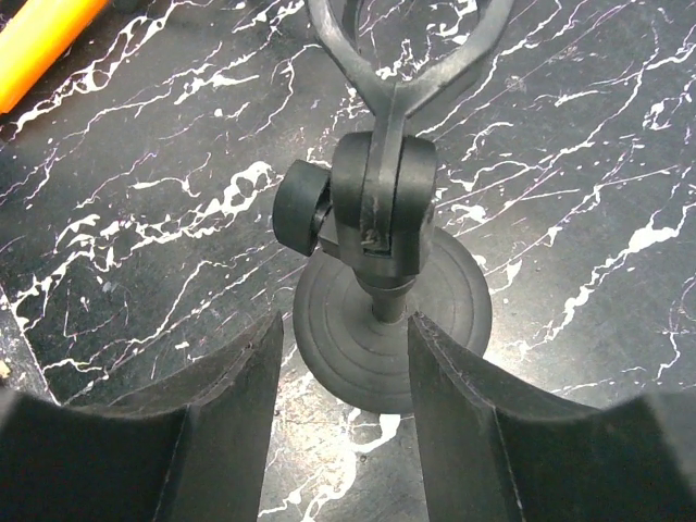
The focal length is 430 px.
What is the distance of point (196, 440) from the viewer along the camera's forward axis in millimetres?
64

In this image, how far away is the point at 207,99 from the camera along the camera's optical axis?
12.11 inches

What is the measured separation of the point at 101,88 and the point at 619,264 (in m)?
0.380

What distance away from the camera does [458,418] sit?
0.080 m

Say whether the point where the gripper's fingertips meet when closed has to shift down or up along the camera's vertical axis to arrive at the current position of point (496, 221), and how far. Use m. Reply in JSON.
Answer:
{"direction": "up", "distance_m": 0.047}

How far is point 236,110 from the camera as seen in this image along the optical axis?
0.992 ft

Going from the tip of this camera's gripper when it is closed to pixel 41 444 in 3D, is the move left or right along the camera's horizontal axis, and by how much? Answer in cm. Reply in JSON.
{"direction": "left", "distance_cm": 2.5}

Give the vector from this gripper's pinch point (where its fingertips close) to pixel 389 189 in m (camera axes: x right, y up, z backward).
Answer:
(0.011, 0.037, 0.050)

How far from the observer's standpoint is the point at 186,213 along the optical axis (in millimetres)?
290

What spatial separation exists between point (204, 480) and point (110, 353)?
0.248 metres

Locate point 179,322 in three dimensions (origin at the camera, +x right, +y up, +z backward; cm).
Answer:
(-10.9, -3.7, -27.4)

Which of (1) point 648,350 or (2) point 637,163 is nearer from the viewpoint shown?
(1) point 648,350

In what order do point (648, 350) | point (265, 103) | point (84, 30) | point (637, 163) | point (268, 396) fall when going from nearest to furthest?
1. point (268, 396)
2. point (648, 350)
3. point (637, 163)
4. point (265, 103)
5. point (84, 30)

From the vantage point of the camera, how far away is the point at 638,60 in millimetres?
272

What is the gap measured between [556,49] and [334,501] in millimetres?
317

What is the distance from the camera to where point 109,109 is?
0.317m

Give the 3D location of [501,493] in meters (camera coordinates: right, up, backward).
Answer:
(0.022, -0.033, -0.062)

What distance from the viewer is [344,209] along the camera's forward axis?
0.347ft

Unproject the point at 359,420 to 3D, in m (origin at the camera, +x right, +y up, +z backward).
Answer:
(0.006, -0.090, -0.248)

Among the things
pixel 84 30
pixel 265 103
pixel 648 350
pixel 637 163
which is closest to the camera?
pixel 648 350

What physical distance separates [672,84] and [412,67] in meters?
0.164

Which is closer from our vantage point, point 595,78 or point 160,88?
point 595,78

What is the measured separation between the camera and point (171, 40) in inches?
12.72

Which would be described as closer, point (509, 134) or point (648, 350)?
point (648, 350)

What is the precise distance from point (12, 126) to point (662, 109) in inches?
18.11

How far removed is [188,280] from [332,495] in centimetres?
15.9

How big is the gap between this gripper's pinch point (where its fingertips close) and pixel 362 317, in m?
0.099
